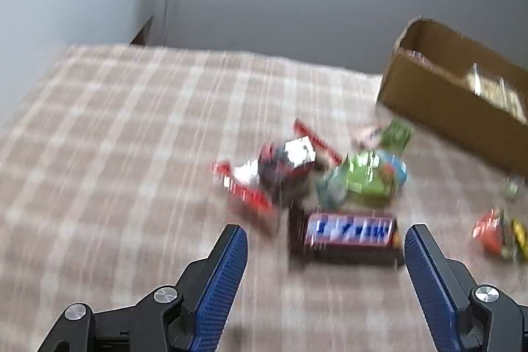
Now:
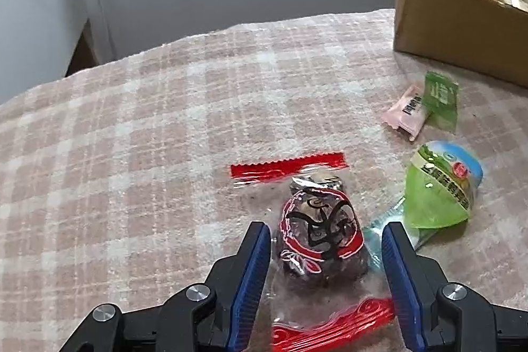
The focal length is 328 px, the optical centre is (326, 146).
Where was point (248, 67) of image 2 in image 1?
[277, 85]
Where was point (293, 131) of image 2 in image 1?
[294, 126]
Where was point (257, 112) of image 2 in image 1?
[276, 110]
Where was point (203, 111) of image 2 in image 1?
[241, 99]
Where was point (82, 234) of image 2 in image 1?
[139, 139]
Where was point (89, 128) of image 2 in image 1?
[161, 84]
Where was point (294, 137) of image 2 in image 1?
[294, 129]
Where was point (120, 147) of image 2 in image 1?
[181, 101]
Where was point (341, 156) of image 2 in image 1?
[318, 144]
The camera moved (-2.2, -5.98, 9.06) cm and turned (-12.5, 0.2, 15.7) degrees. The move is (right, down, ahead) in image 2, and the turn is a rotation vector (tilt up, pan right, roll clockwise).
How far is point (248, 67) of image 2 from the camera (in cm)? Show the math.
In image 1: (277, 85)
Lens distortion: small
With the camera's turn undone = (277, 85) rotated by (12.5, -0.2, -15.7) degrees = (247, 25)
Disparity in y = 25 - 67 = -42 px
Pixels from centre = 25 - 146 = -121 px
Depth = (focal length * move down - pixels from centre * move ahead) / disparity = (328 * (-5.98) - (-121) * 9.06) / (-42) = (-1961.44 - (-1096.26)) / (-42) = -865.18 / (-42) = 20.6 cm
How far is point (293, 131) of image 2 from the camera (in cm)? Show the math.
In image 1: (294, 126)
Lens distortion: small
With the camera's turn undone = (294, 126) rotated by (12.5, -0.2, -15.7) degrees = (277, 63)
Disparity in y = 63 - 131 = -68 px
Pixels from centre = 63 - 146 = -83 px
Depth = (focal length * move down - pixels from centre * move ahead) / disparity = (328 * (-5.98) - (-83) * 9.06) / (-68) = (-1961.44 - (-751.98)) / (-68) = -1209.46 / (-68) = 17.8 cm
